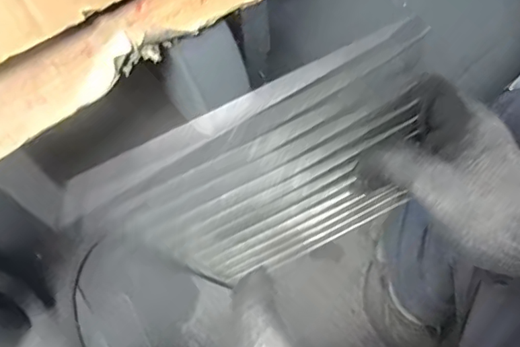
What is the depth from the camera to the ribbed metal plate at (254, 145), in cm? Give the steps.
Edges: (64, 209), (427, 31)
Actual size parallel to the image plane ≈ 25.7 cm
Size in the image = √((427 − 64)² + (209 − 31)²) = 404 px
Focal length ≈ 520 px
Depth = focal length × actual size ÷ size in the image = 520 × 25.7 ÷ 404 = 33.1 cm
